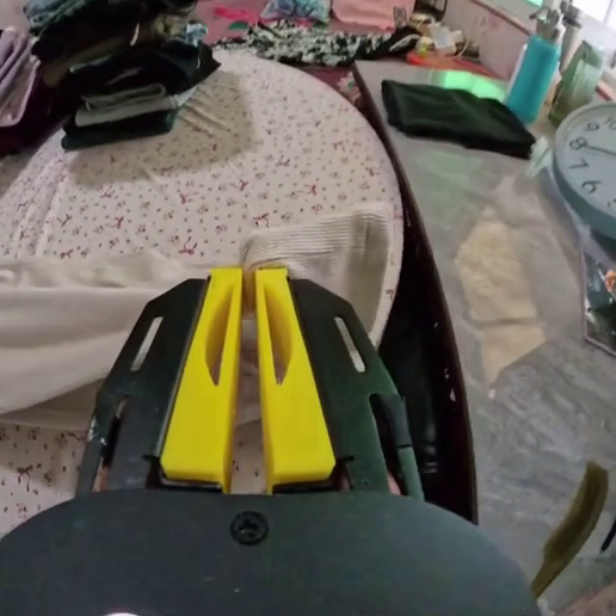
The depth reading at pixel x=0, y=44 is 34.0 cm.
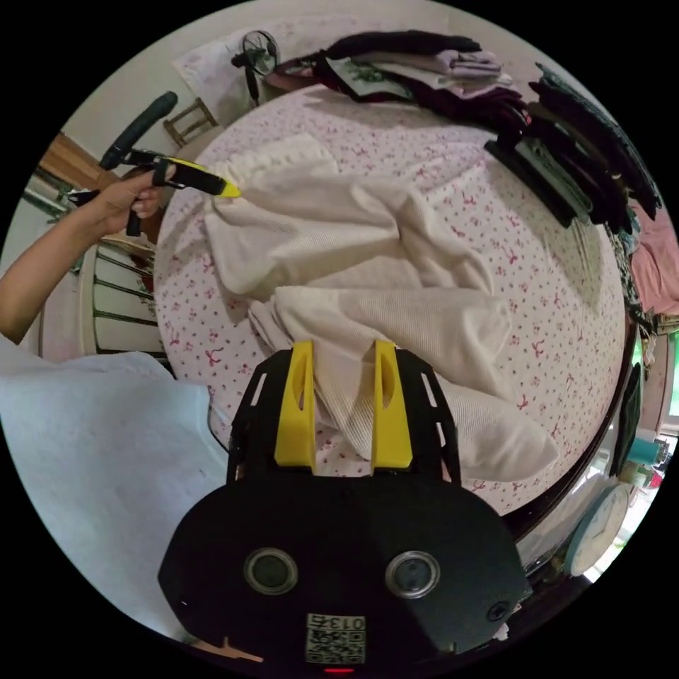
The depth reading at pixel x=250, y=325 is 20.4 cm.
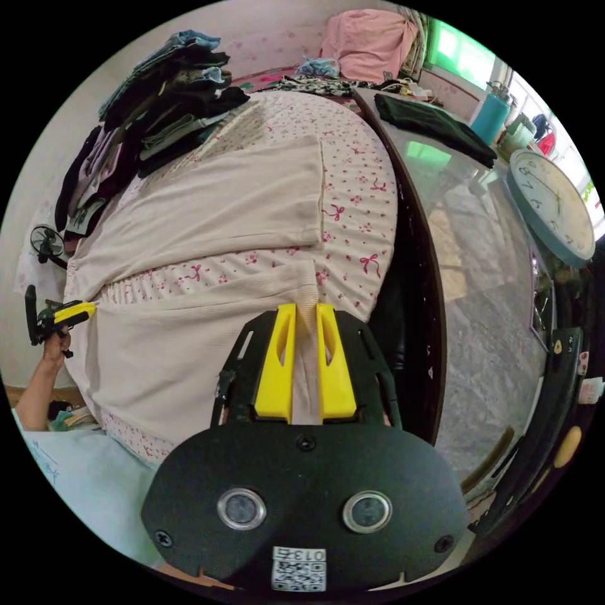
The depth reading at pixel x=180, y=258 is 20.3 cm.
